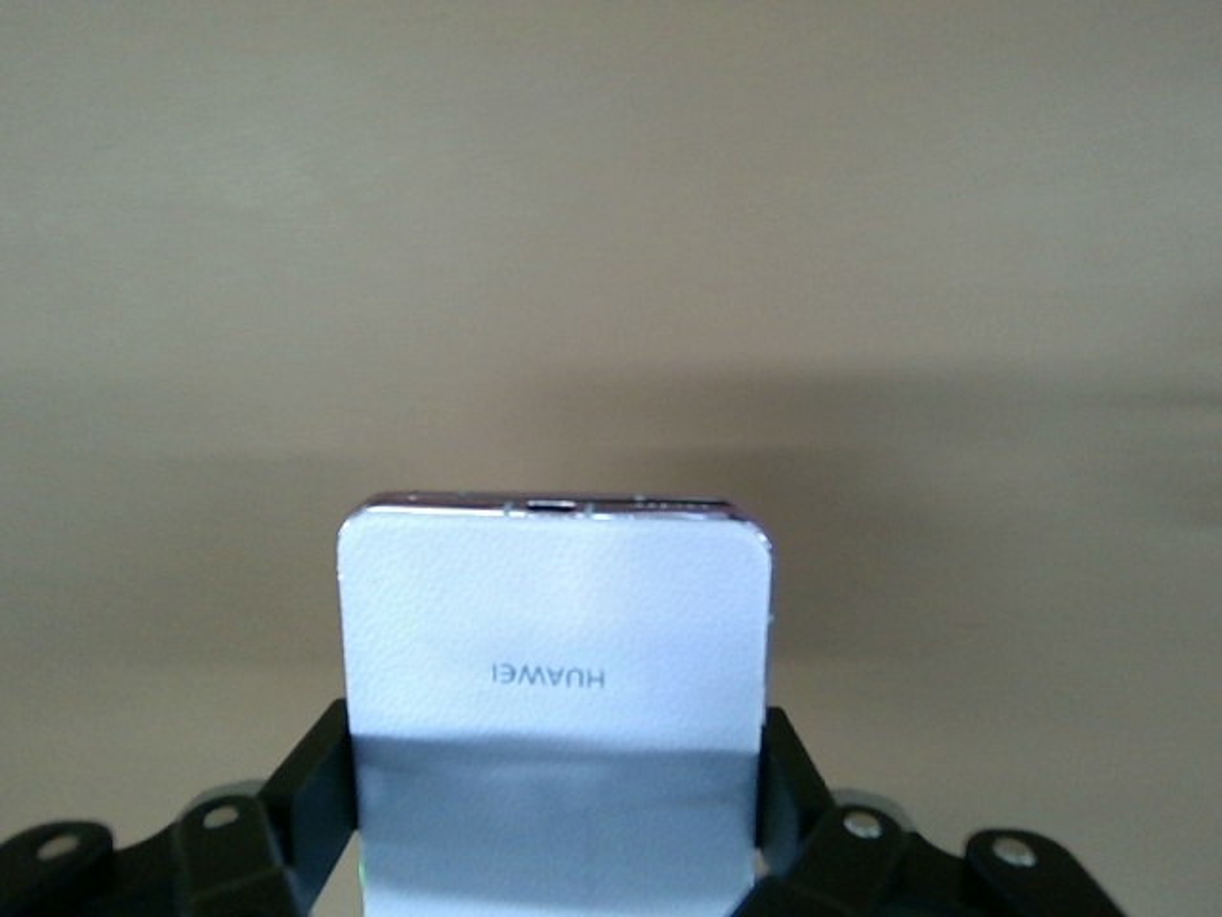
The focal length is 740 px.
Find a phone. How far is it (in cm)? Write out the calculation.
Location: (558, 654)
Edge pixels: (348, 704), (764, 704)
Span in pixels = 764 - 348 = 416 px
True span ≈ 7.2 cm
Distance = focal length × true span / span in pixels = 740 × 7.2 / 416 = 12.8 cm
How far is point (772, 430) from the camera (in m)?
0.299
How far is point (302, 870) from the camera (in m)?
0.119
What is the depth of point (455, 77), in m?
0.266
